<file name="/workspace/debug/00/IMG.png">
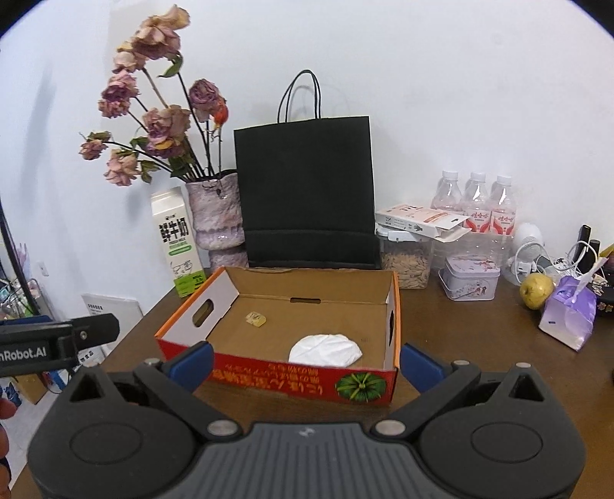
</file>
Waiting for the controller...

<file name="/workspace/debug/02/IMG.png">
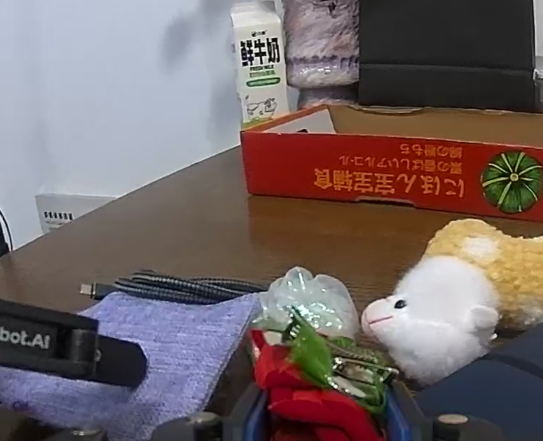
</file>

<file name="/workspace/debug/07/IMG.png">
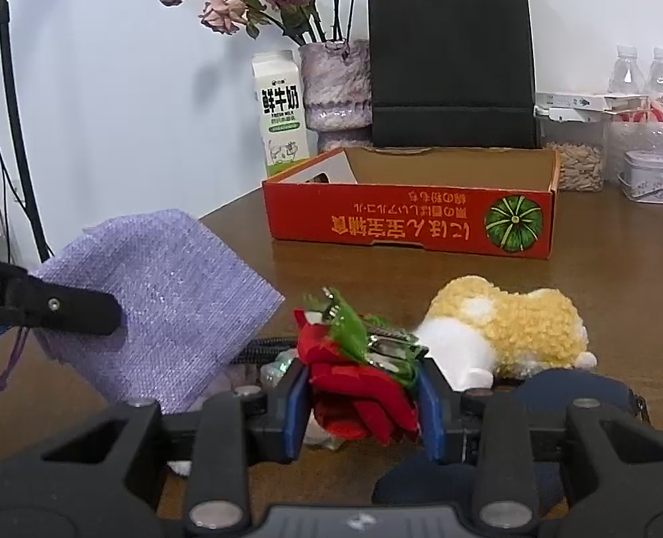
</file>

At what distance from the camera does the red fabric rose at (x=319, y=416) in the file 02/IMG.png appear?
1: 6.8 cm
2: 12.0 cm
2
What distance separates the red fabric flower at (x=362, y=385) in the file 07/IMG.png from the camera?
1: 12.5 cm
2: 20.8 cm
1
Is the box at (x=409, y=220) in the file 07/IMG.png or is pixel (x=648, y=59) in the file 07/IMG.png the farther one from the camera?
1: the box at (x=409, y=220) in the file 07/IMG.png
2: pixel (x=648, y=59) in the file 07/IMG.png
2
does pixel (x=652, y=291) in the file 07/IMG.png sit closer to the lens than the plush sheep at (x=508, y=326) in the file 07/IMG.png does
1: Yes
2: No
2
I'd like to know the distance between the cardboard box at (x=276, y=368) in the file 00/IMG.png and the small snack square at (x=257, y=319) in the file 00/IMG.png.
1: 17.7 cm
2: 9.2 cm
1
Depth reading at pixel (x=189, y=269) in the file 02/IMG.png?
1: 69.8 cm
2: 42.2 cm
2
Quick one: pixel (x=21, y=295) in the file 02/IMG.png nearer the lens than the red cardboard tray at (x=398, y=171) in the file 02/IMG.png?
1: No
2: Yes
2
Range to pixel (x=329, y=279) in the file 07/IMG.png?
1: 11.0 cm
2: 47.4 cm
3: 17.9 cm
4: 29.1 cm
2
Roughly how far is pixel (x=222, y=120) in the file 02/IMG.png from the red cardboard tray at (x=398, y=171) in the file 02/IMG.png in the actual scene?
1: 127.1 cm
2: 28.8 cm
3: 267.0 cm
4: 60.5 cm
4
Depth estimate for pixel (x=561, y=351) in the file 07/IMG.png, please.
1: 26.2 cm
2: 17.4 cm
1
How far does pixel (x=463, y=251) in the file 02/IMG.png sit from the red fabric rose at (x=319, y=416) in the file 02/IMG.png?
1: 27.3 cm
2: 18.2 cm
2
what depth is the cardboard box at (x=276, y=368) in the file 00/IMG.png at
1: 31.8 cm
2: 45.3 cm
1
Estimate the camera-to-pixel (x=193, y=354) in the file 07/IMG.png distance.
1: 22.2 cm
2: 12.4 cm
1
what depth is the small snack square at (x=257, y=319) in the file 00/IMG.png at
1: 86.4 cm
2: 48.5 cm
2
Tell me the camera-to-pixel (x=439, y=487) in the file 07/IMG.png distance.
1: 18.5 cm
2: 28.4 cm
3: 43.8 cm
1
